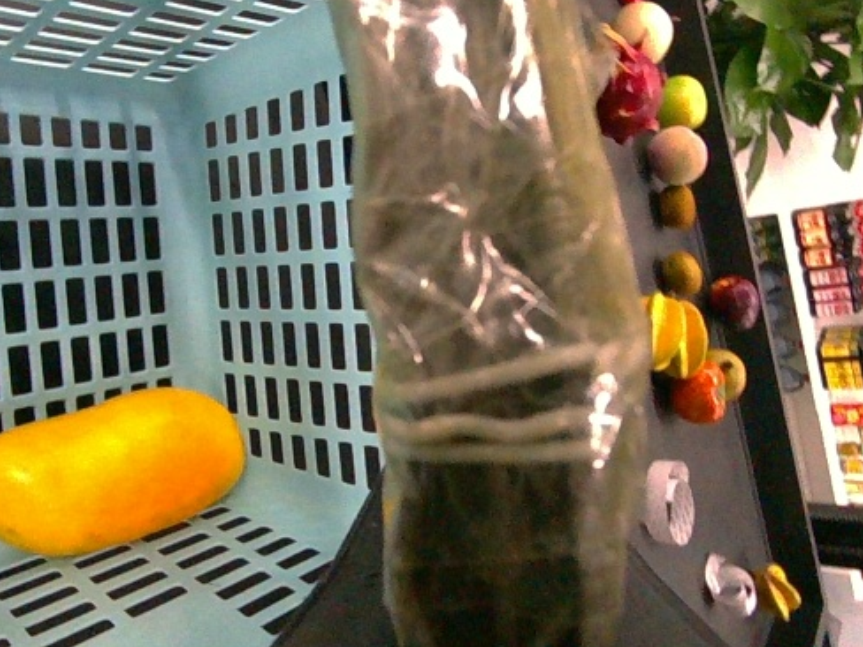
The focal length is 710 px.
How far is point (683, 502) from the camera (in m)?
0.936
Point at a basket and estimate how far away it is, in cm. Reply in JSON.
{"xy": [4, 200], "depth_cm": 29.9}
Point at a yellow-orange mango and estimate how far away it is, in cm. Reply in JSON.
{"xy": [105, 467], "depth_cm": 28.2}
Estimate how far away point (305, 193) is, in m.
0.315
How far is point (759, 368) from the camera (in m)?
1.209
